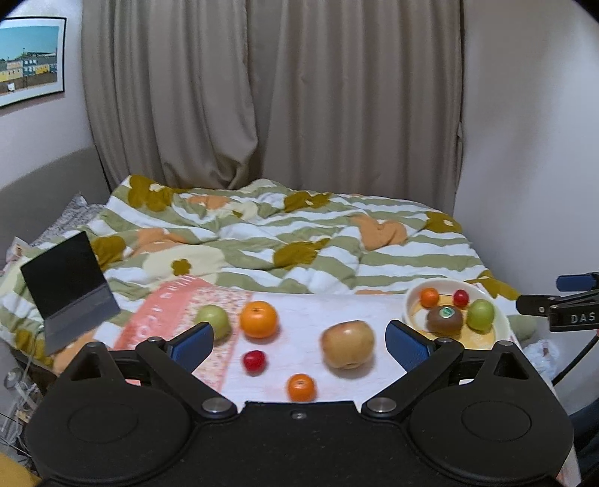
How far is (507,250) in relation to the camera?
0.912 m

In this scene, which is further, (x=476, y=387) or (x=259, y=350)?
(x=259, y=350)

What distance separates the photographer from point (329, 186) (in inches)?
61.30

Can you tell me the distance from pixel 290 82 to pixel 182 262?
1.036m

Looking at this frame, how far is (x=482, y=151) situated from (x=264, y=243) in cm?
108.0

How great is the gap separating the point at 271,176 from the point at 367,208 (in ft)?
1.920

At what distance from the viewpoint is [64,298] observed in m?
0.694

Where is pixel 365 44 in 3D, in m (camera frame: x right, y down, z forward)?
(0.324, -1.073, 1.045)

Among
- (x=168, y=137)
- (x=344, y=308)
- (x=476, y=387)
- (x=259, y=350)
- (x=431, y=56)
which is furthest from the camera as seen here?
(x=168, y=137)

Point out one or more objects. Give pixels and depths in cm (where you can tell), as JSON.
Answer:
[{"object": "small red fruit", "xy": [255, 362], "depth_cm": 35.3}, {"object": "brownish pear", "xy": [348, 345], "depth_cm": 33.2}, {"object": "green fruit", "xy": [213, 320]}]

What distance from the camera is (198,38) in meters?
0.997

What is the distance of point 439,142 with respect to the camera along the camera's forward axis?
130.8 centimetres

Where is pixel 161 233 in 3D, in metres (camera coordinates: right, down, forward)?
(-0.529, -0.109, 0.980)

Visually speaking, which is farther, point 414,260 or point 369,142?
point 369,142

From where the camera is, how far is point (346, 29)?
3.332ft

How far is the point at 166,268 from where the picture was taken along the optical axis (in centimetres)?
82.6

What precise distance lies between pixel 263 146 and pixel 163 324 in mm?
1230

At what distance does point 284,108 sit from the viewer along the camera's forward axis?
4.196ft
